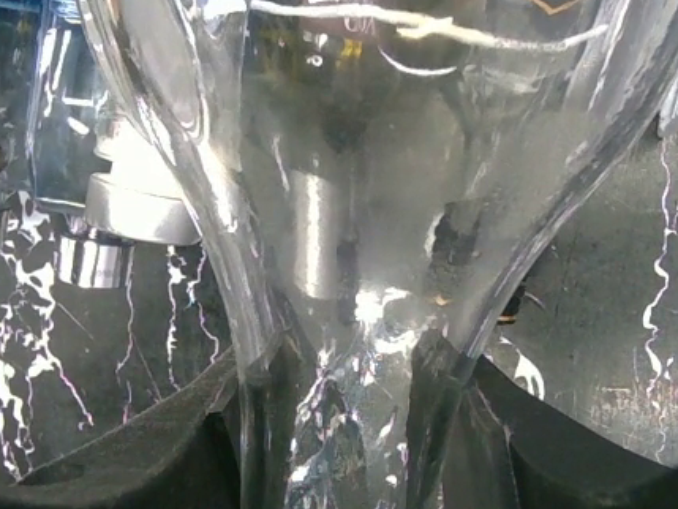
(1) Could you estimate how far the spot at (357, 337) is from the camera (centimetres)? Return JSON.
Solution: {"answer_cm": 9.1}
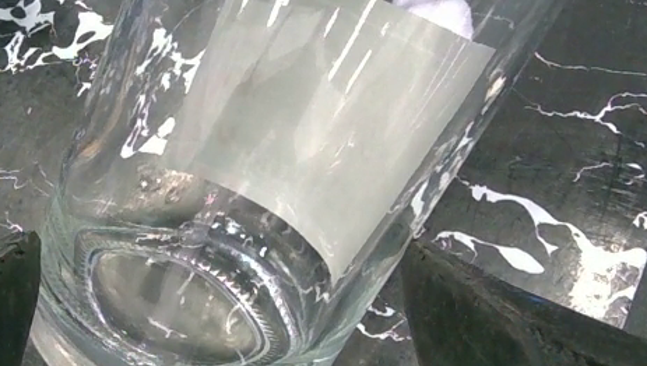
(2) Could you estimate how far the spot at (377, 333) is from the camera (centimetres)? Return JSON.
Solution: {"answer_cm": 21.1}
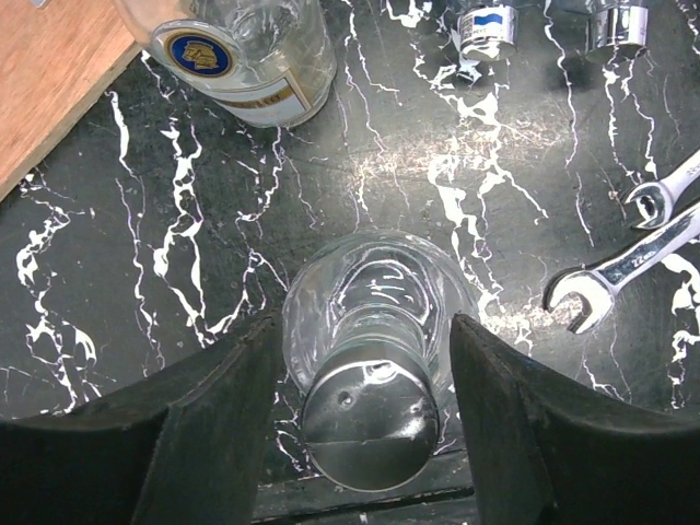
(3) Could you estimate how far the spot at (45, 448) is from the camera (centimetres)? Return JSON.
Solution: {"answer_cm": 4.5}
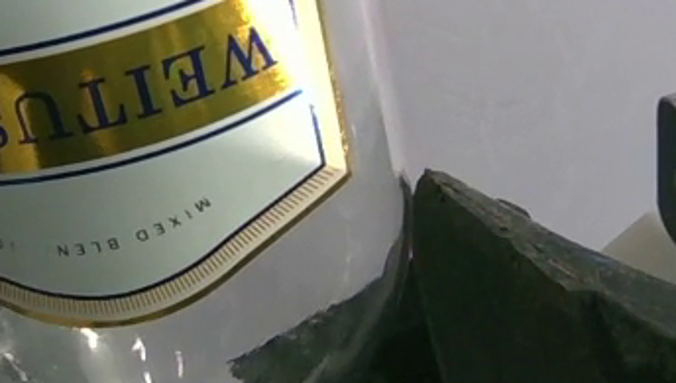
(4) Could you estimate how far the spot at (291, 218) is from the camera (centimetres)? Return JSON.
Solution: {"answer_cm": 11.5}
